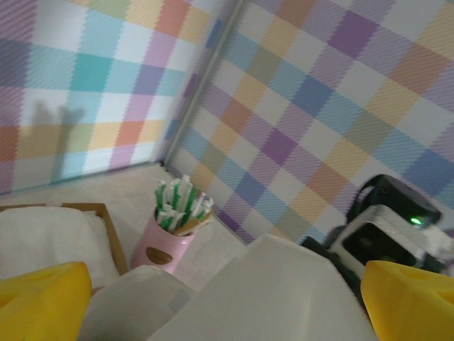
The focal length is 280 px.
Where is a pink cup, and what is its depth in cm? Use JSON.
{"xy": [159, 249], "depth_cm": 56.7}
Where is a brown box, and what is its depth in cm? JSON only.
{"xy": [118, 258], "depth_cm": 58.2}
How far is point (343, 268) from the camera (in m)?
0.220
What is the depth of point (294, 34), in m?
0.779
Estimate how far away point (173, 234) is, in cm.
55.2
